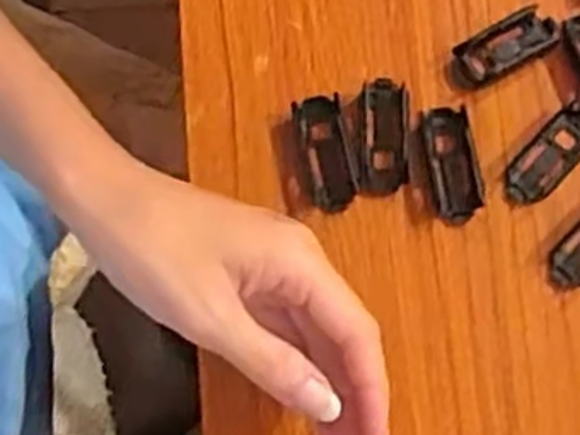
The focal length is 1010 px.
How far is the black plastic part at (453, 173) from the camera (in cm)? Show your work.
Edge pixels: (436, 107), (463, 225)
True size: about 5.2 cm
Size in the image = sqrt((463 - 436)^2 + (225 - 107)^2) = 121 px
Distance = focal length * true size / size in the image = 1010 * 5.2 / 121 = 43.4 cm
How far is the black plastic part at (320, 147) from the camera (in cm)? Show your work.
Edge pixels: (314, 95), (333, 214)
True size: about 5.2 cm
Size in the image = sqrt((333 - 314)^2 + (214 - 95)^2) = 121 px
Distance = focal length * true size / size in the image = 1010 * 5.2 / 121 = 43.4 cm
